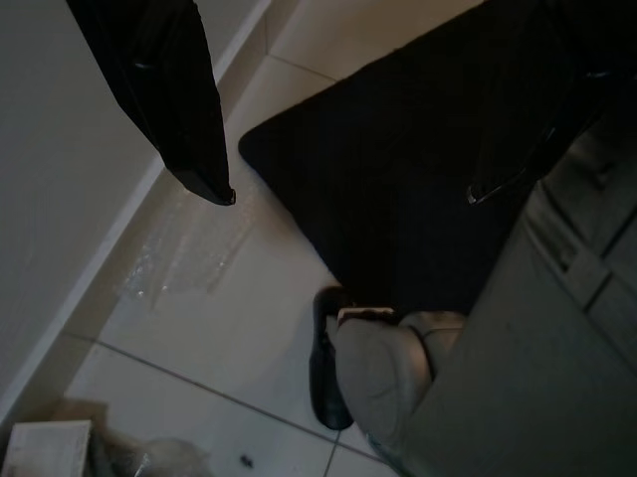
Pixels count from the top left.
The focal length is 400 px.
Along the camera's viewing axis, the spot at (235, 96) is 69 centimeters out.
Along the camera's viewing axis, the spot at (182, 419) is 54 centimeters out.
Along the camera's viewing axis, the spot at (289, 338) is 59 centimeters out.
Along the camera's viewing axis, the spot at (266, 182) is 66 centimeters out.
